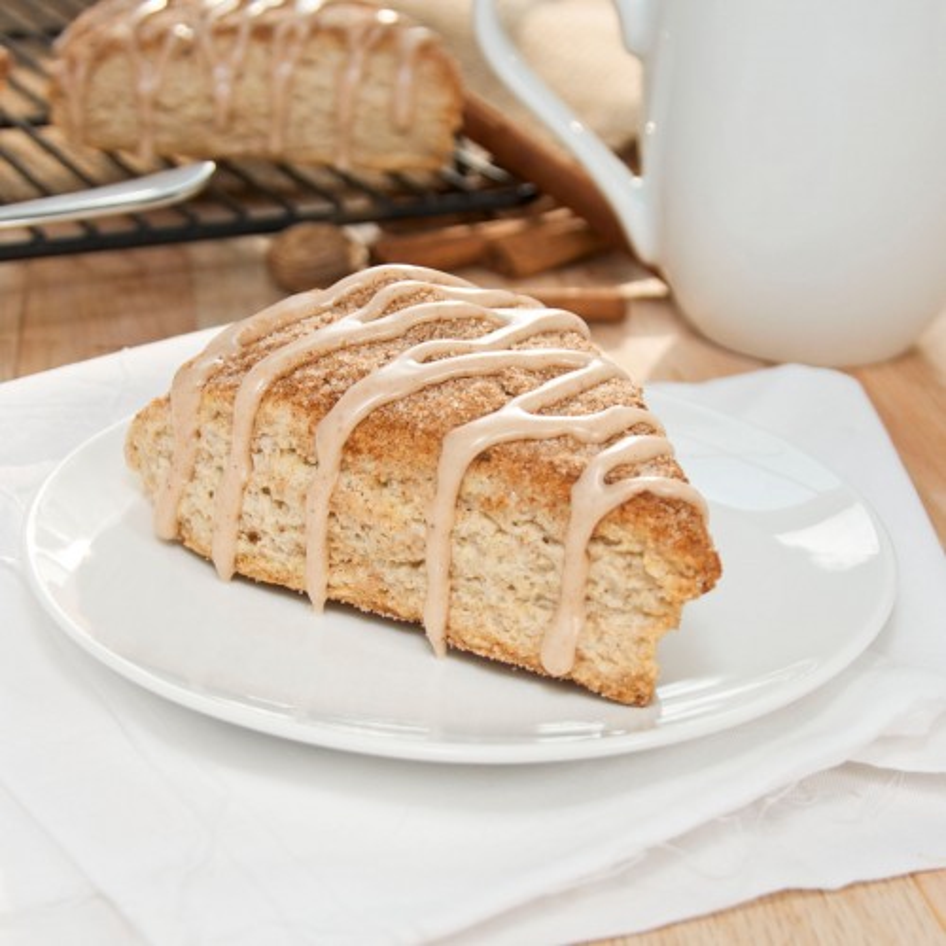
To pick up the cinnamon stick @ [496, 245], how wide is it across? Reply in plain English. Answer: Looks like 0.015 m.
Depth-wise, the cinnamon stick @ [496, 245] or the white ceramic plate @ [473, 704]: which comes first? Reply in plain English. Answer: The white ceramic plate is closer to the camera.
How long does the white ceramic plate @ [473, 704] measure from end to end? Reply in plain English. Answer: Best guess, 0.165 m.
